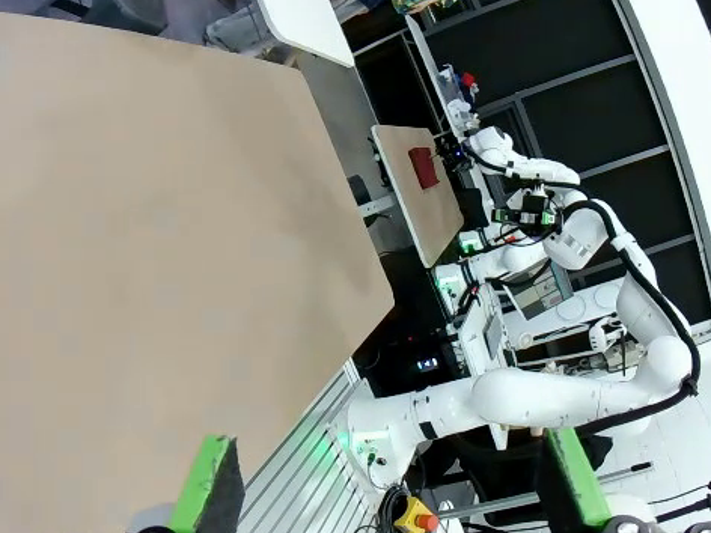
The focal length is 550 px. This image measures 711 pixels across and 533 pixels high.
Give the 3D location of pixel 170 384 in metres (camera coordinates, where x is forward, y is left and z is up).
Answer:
(0.550, 0.197, -0.123)

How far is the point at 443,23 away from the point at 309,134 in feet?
11.38

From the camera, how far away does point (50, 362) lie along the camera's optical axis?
42.2 cm

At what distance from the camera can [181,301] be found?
613 millimetres

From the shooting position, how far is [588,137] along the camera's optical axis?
4.06 meters

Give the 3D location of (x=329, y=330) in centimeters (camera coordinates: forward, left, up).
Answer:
(92.5, 4.5, -10.9)

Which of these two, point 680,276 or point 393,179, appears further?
point 680,276

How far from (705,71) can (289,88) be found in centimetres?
365.9

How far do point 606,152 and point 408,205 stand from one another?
273.5 centimetres

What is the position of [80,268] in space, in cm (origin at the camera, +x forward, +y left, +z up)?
(48.9, 26.9, 0.0)

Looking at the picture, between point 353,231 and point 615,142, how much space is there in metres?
3.64

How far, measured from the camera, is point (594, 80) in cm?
389.3

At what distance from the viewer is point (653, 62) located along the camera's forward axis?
3389 mm

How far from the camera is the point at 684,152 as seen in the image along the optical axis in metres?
3.50

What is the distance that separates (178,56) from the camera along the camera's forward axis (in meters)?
0.76

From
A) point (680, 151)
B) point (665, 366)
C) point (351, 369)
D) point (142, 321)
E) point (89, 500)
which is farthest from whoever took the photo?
point (680, 151)

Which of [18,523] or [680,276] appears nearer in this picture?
[18,523]

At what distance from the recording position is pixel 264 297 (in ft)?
2.55

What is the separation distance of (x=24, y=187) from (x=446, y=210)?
2.42 m

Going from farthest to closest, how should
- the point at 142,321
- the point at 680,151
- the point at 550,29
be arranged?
the point at 550,29 > the point at 680,151 > the point at 142,321

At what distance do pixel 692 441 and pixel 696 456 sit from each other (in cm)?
16.8

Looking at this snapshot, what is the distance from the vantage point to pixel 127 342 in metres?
0.52

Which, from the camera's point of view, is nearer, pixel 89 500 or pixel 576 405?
pixel 89 500
